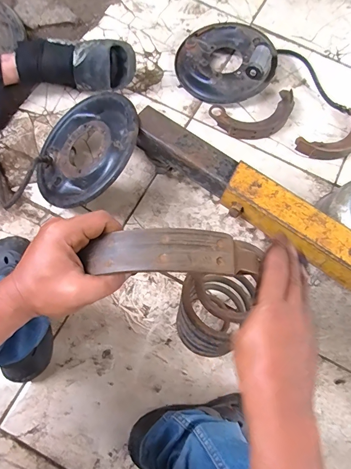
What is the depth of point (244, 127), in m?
0.886
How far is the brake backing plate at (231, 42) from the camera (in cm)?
93.2
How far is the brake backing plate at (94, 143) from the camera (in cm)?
74.6
